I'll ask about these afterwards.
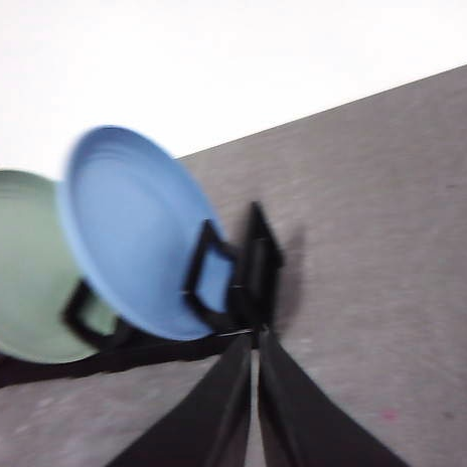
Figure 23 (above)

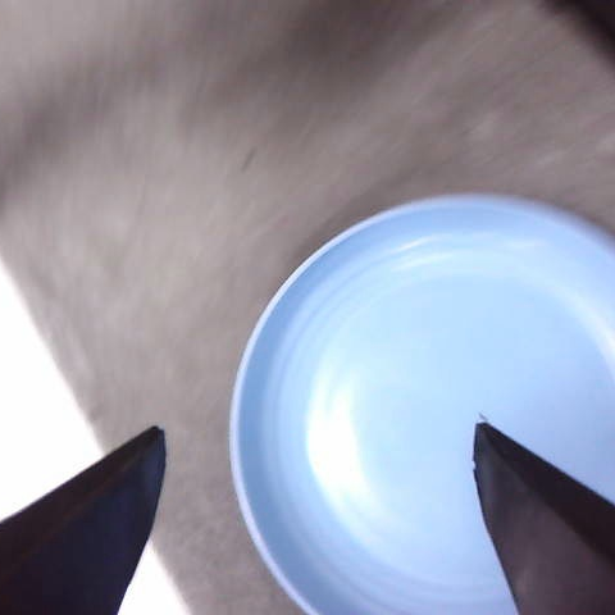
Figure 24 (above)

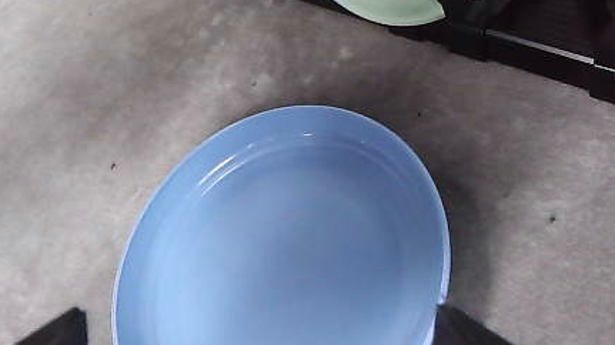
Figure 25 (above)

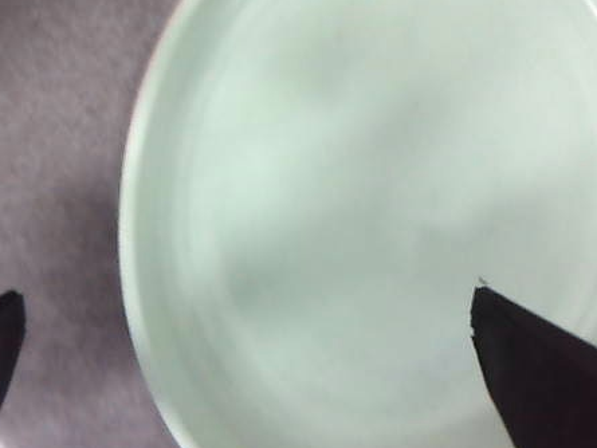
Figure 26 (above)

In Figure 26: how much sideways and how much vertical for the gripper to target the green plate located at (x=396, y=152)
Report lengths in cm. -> right by 4.9, up by 0.3
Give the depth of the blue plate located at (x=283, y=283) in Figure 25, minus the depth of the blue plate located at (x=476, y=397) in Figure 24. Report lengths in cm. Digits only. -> 9.2
